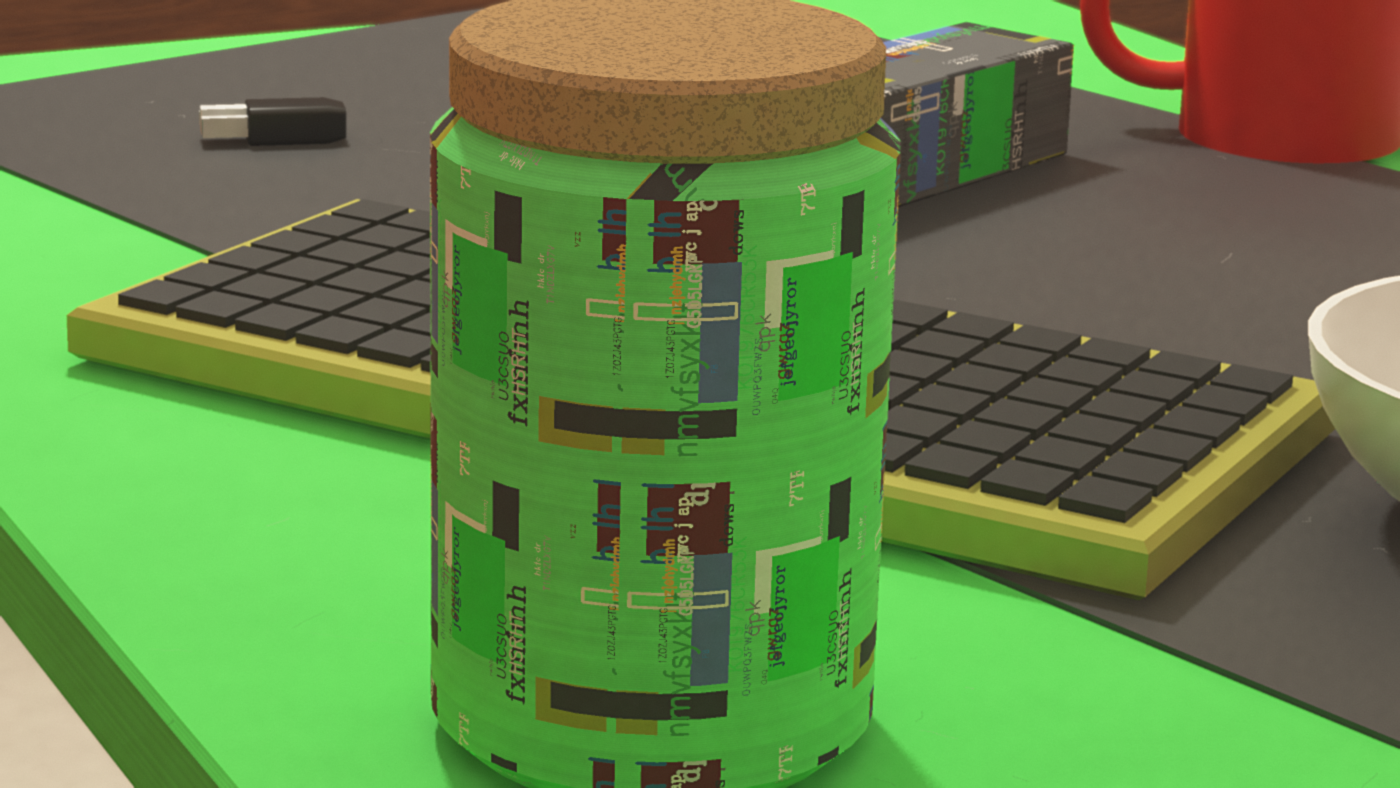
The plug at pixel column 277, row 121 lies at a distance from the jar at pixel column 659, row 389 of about 49.7cm.
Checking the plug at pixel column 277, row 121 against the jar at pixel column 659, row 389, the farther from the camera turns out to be the plug.
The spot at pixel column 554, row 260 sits 55.4cm from the camera.
